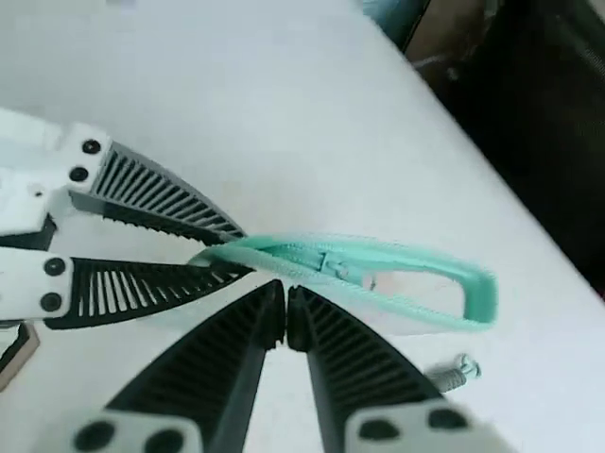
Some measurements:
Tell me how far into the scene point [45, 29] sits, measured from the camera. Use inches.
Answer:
15.8 inches
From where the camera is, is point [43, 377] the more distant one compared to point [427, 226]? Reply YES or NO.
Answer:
NO
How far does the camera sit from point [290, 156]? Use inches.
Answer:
17.0 inches
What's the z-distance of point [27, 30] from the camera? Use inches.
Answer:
15.6 inches
